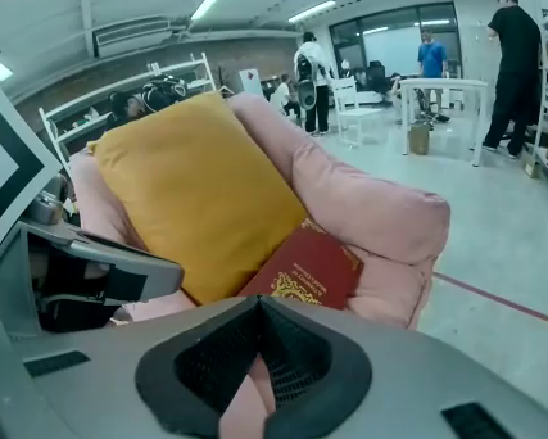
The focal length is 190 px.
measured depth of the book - 0.37 metres
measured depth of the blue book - blue book not visible
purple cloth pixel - not in the image
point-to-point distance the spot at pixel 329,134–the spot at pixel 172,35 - 3.40 metres
